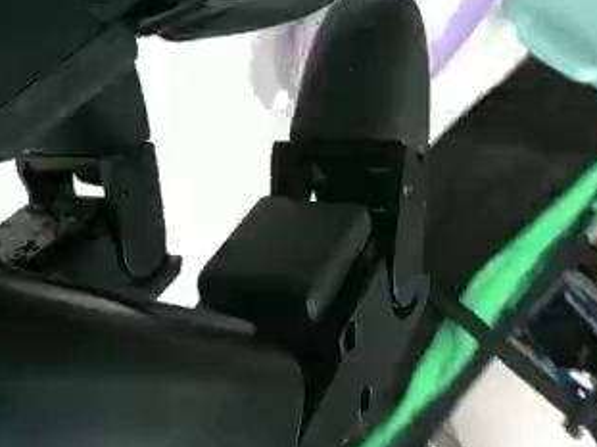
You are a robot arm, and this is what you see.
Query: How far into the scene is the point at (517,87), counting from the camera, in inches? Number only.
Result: 40.7
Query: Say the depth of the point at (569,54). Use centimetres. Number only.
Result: 50.9
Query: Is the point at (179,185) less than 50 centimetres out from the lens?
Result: Yes
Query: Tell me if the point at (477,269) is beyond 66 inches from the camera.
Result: No
